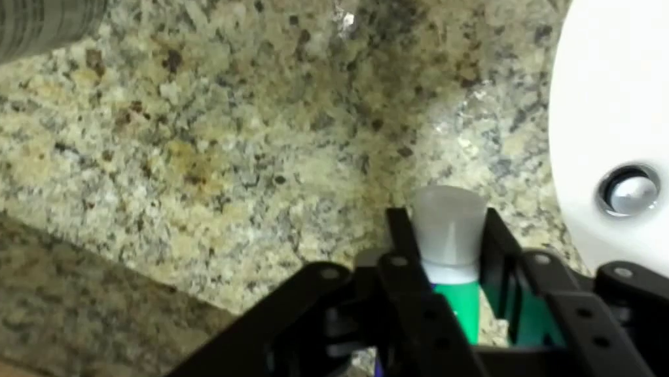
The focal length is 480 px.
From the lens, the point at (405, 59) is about 0.208 m away.
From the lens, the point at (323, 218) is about 0.245 m away.
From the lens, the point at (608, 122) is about 0.214 m away.
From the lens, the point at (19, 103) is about 0.228 m away.
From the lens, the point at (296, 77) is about 0.215 m away.
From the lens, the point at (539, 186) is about 0.230 m away.
